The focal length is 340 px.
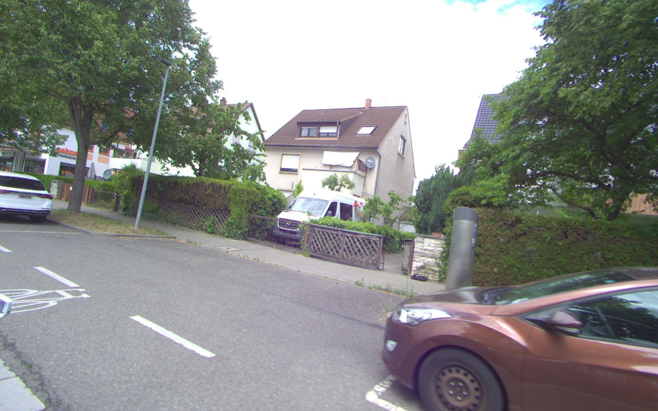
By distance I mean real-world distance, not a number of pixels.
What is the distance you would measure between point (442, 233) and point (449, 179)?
2.62m

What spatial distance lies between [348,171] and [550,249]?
1629cm

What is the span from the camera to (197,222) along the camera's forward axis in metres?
14.7

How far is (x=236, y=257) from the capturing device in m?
9.69

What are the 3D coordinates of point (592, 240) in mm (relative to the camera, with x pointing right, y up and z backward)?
(5706, -738, -7284)

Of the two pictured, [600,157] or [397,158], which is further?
[397,158]

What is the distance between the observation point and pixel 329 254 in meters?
11.0

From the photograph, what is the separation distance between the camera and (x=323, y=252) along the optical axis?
469 inches

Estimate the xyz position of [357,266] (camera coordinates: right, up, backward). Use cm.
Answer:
(88, -184, -1043)

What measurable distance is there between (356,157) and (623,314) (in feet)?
73.5

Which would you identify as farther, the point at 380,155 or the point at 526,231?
the point at 380,155

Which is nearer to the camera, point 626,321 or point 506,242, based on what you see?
point 626,321

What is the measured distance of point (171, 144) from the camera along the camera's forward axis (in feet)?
47.3

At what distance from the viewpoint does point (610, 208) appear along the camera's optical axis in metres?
7.50

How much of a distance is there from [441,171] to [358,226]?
4147mm

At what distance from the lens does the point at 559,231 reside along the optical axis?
300 inches

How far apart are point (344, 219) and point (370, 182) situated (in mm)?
11330

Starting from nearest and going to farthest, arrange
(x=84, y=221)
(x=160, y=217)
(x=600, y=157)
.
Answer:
(x=600, y=157), (x=84, y=221), (x=160, y=217)

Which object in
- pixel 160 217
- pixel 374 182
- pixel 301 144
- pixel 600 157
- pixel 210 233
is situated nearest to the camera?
pixel 600 157

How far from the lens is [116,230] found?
1096cm

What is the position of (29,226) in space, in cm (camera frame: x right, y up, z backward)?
(-893, -61, -1012)

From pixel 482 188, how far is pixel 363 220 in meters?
7.39

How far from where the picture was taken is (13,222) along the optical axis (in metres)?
10.5
